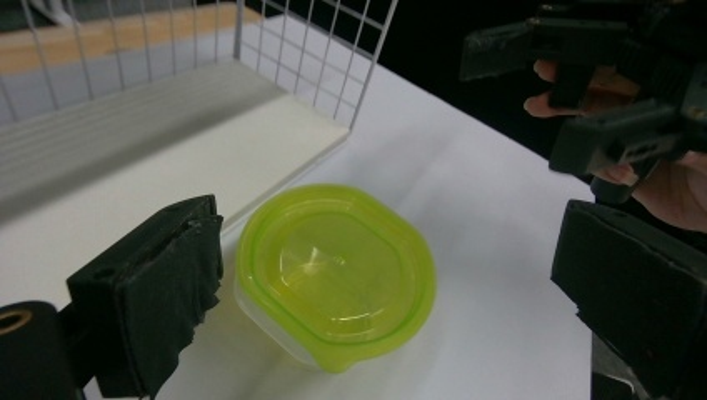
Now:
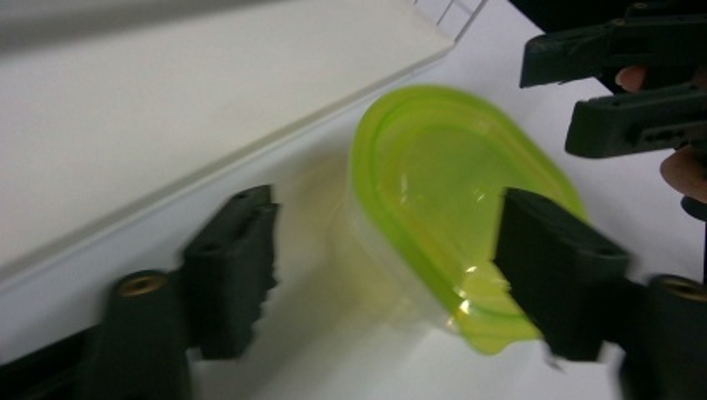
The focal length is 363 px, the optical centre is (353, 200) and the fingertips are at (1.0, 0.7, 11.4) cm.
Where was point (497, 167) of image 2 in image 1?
[358, 234]
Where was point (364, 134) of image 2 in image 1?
[246, 240]
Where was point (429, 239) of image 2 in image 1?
[299, 302]
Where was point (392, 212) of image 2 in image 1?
[270, 291]
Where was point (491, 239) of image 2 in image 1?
[353, 293]
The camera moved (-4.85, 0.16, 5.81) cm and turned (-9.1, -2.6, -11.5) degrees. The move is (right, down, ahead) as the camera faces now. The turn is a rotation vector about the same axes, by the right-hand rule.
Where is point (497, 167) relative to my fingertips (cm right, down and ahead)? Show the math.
Match in image 1: (358, 234)
Lens distortion: small
With the camera's turn undone = (358, 234) rotated by (9.1, 2.6, 11.5) degrees = (373, 179)
Parallax in x = 373 - 497 = -124 px
Pixels from centre = 373 - 353 = 20 px
Depth = (focal length × move right - pixels from centre × move ahead) / parallax = (363 × (-4.85) - 20 × 5.81) / (-124) = (-1760.55 - 116.2) / (-124) = -1876.75 / (-124) = 15.1 cm
Right of the camera = (x - centre x) × depth / focal length = (497 - 353) × 15.1 / 363 = 6.0 cm
Down from the camera = (y - centre y) × depth / focal length = (167 - 200) × 15.1 / 363 = -1.4 cm
Offset = (right, down, depth) - fingertips = (6.0, -1.4, 15.1) - (1.0, 0.7, 11.4) = (5.0, -2.1, 3.7) cm
Would the fingertips close on that exact spot? no
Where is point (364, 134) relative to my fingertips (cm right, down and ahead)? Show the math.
Match in image 1: (246, 240)
Lens distortion: small
With the camera's turn undone = (246, 240) rotated by (9.1, 2.6, 11.5) degrees = (264, 162)
Parallax in x = 264 - 364 = -100 px
Pixels from centre = 264 - 353 = -89 px
Depth = (focal length × move right - pixels from centre × move ahead) / parallax = (363 × (-4.85) - (-89) × 5.81) / (-100) = (-1760.55 - (-517.09)) / (-100) = -1243.46 / (-100) = 12.4 cm
Right of the camera = (x - centre x) × depth / focal length = (364 - 353) × 12.4 / 363 = 0.4 cm
Down from the camera = (y - centre y) × depth / focal length = (134 - 200) × 12.4 / 363 = -2.3 cm
Offset = (right, down, depth) - fingertips = (0.4, -2.3, 12.4) - (1.0, 0.7, 11.4) = (-0.6, -3.0, 1.0) cm
Would the fingertips close on that exact spot? no
